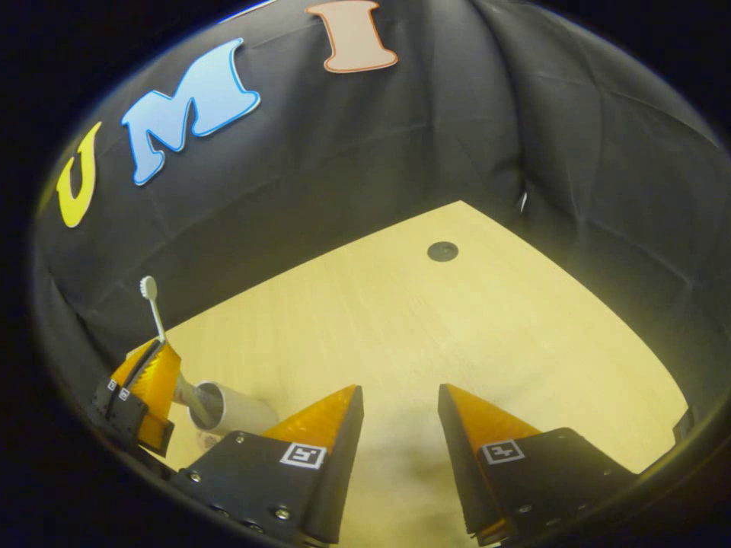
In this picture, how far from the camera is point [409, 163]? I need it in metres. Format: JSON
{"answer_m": 0.49}
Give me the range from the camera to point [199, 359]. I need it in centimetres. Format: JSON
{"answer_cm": 39}
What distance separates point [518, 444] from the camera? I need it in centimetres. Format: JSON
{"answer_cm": 6}
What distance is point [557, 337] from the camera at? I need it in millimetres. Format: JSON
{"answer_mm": 233}
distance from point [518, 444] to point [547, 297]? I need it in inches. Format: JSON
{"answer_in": 12}
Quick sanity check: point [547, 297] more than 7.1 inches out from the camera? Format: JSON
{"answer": true}
